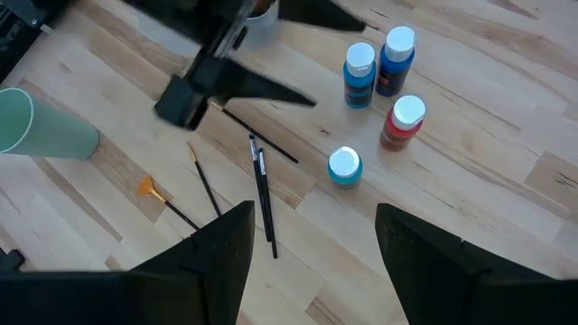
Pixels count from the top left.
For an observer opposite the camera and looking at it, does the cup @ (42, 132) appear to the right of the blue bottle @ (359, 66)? yes
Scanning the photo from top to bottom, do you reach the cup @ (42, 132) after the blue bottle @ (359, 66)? yes
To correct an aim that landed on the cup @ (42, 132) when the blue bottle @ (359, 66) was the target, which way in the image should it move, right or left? right
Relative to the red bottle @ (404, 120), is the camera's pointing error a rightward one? no
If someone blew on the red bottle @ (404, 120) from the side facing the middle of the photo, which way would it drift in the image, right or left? right
